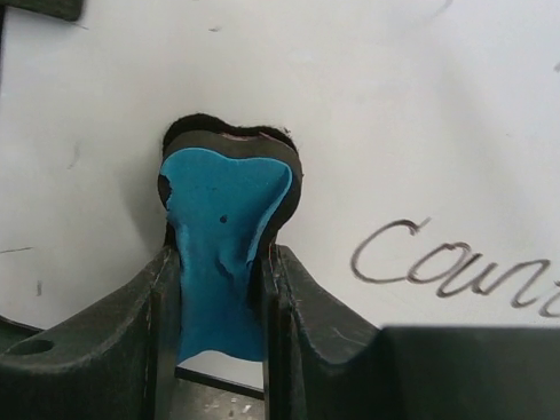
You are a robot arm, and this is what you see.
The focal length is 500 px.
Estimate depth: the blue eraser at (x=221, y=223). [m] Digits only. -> 0.128
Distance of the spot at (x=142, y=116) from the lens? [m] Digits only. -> 0.135
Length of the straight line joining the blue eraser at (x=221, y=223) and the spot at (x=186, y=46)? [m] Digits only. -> 0.046
